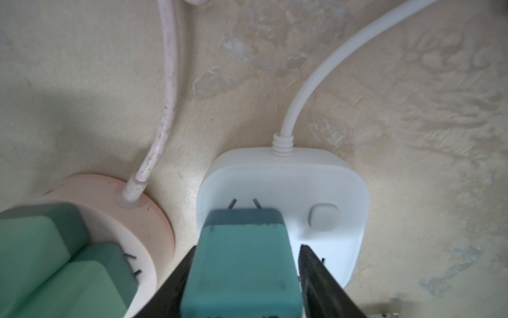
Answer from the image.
does the gripper's pointing line pass within 3.3 cm of the white power strip
(yes/no)
no
Give the along-axis distance from the fingertip plane to the white power strip.
1.7 cm
from the fingertips, is the teal plug under 8 cm away
(yes/no)
yes
